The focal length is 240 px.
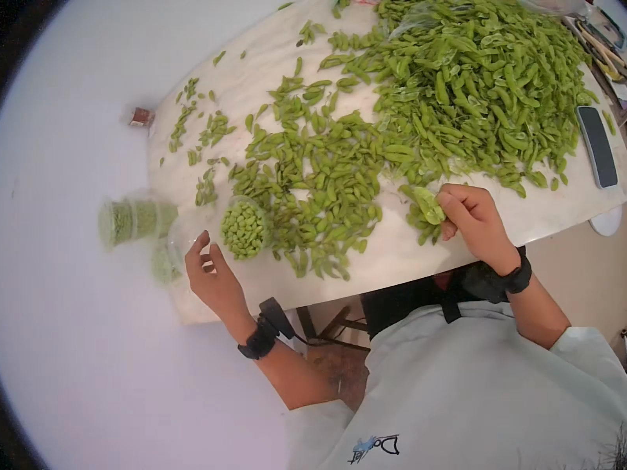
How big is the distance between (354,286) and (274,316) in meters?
0.134

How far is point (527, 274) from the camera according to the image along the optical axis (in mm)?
199

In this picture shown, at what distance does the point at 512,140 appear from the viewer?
237 mm

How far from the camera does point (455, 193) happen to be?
22.1cm

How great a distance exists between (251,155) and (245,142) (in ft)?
0.121

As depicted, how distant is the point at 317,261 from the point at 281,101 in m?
0.303

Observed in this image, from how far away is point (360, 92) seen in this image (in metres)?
0.352

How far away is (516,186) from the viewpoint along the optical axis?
0.865ft

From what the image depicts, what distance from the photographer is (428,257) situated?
327 millimetres

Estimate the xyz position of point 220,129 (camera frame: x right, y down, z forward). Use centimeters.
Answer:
(-21.1, -23.4, 47.2)

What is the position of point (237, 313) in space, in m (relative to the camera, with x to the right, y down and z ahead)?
(-0.112, 0.111, 0.324)

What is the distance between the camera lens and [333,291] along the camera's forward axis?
38.7 cm

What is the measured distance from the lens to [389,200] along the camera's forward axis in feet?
1.165

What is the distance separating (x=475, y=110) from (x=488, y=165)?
0.274 ft

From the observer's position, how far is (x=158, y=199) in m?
0.565

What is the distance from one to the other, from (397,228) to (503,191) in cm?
18.3

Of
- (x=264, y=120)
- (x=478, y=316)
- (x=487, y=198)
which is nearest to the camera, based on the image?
(x=487, y=198)

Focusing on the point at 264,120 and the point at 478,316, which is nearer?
the point at 478,316

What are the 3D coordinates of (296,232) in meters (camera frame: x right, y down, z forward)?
(-0.028, -0.004, 0.399)

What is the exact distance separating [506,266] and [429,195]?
125mm

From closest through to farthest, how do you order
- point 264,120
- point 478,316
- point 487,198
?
point 487,198, point 478,316, point 264,120

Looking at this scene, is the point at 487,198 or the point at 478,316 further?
the point at 478,316
